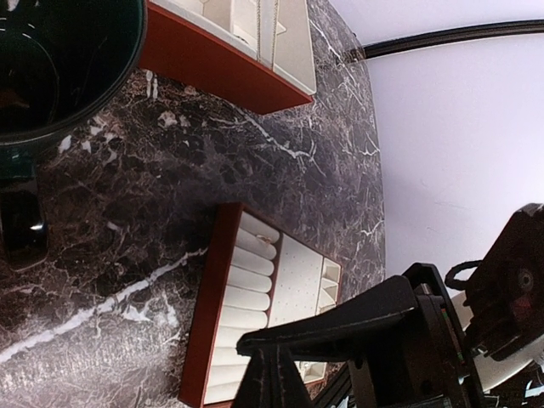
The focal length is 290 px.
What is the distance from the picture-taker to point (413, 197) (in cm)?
70.2

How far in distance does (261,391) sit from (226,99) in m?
0.22

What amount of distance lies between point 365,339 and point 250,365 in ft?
0.25

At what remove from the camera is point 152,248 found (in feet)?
0.57

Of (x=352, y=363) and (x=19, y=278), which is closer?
(x=19, y=278)

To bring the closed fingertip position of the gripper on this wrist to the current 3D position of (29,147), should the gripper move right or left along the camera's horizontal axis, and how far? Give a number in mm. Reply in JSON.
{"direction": "left", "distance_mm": 61}

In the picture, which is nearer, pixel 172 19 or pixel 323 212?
pixel 172 19

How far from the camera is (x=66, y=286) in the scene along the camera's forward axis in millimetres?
126

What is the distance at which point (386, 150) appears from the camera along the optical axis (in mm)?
747

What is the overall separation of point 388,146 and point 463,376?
2.421ft

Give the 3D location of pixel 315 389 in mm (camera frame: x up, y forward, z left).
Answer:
(-257, 348, -71)

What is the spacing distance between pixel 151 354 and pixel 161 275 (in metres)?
0.05

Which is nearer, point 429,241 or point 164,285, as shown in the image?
point 164,285

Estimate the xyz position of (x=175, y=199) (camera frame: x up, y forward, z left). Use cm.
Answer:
(0.4, 19.2, 6.1)

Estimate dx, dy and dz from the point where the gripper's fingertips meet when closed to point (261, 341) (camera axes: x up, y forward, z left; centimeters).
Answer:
(0.1, 1.3, 0.4)

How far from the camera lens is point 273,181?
0.29 meters

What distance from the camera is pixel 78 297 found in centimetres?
13.1

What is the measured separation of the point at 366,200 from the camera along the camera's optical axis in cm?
55.2

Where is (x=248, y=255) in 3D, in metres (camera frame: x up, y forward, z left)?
(-0.038, 0.218, 0.012)

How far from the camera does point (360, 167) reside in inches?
20.99

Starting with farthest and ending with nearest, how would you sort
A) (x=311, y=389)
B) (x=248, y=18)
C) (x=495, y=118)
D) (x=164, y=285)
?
1. (x=495, y=118)
2. (x=311, y=389)
3. (x=248, y=18)
4. (x=164, y=285)

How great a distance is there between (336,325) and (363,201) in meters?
0.46

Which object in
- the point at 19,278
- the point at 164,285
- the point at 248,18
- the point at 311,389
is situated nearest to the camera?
the point at 19,278

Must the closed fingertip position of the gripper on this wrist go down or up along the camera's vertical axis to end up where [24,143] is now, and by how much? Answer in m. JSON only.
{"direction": "up", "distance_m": 0.069}

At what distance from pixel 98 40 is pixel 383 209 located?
688mm

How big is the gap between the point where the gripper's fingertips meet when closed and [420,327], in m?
0.07

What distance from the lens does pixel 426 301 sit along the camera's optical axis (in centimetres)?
11.7
